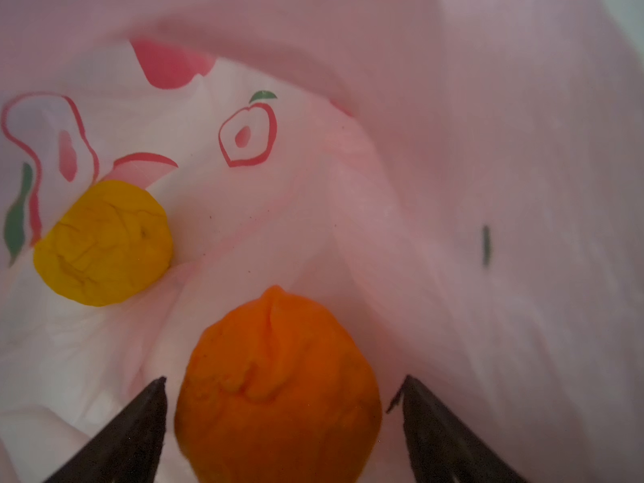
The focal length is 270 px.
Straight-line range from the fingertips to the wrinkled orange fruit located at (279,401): 0.6 in.
